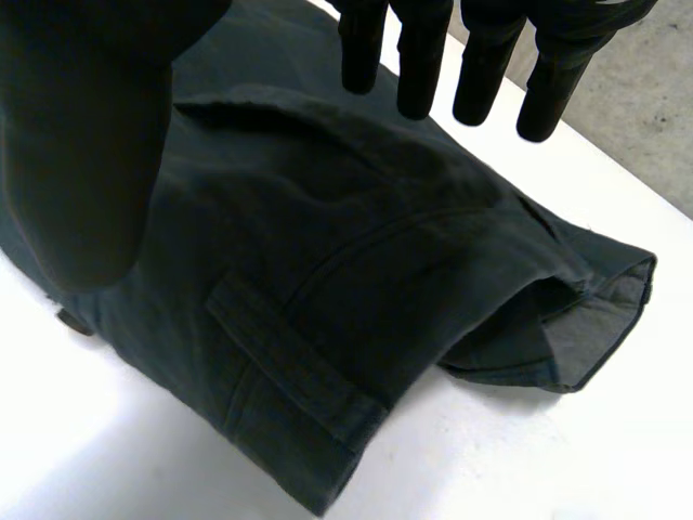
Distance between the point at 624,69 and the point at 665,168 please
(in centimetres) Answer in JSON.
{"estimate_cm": 15.5}

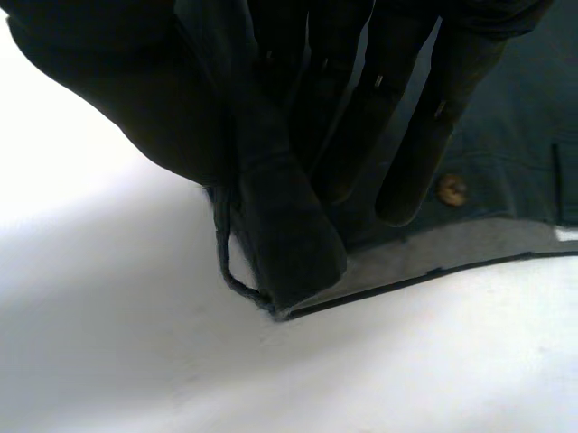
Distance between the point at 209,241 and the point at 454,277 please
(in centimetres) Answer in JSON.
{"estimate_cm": 13.8}

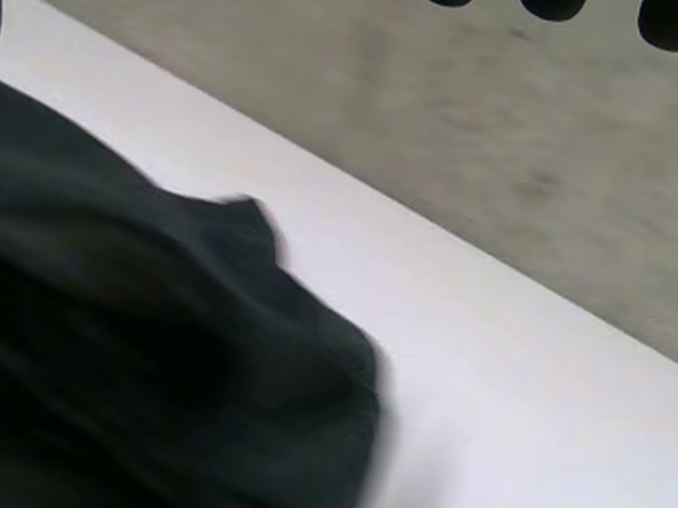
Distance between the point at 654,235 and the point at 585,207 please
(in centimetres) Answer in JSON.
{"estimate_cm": 5.7}

